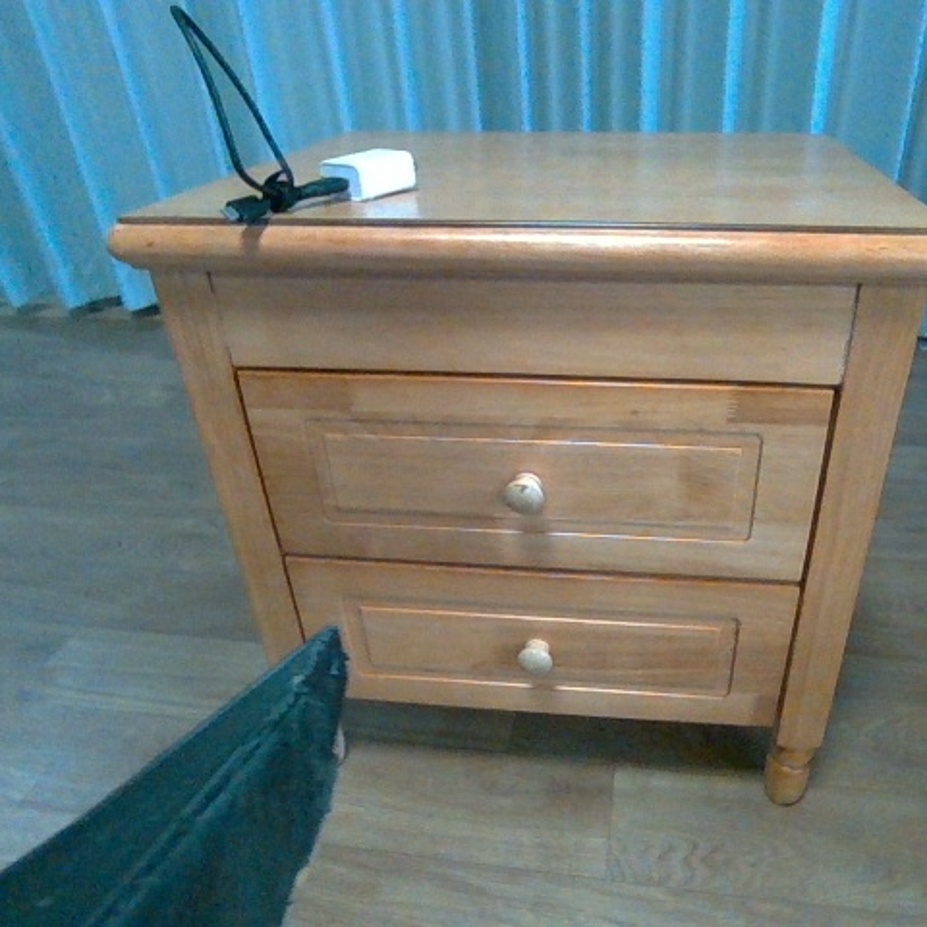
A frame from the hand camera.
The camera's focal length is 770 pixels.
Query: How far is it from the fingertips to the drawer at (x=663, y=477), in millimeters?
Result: 397
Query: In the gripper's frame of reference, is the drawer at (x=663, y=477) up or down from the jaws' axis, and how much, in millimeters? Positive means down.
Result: 181
